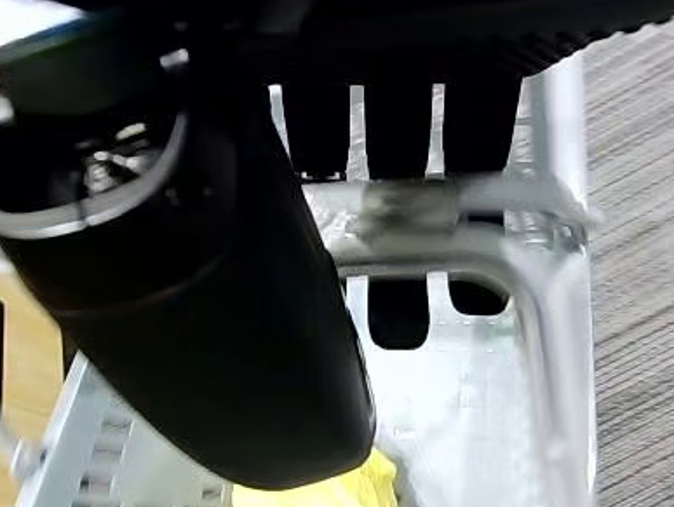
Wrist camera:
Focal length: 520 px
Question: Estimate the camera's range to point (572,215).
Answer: About 11.1 cm

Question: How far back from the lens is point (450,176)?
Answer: About 10.3 cm

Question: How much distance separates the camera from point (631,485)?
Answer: About 51.5 cm

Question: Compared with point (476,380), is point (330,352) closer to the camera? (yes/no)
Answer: Yes

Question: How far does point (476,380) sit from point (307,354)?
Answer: About 32.1 cm

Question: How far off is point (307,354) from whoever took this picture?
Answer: About 7.0 cm

